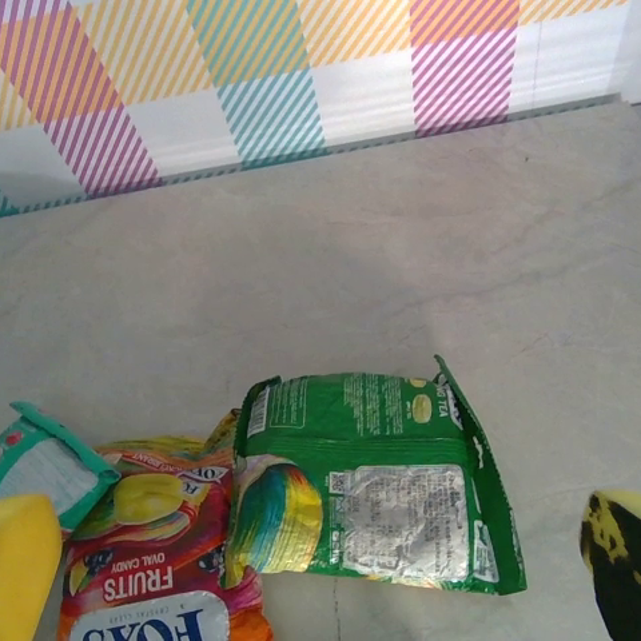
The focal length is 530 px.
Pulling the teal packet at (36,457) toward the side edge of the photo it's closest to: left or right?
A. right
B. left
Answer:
B. left
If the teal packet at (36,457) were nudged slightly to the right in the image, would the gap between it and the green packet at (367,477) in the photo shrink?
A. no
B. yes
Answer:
B. yes
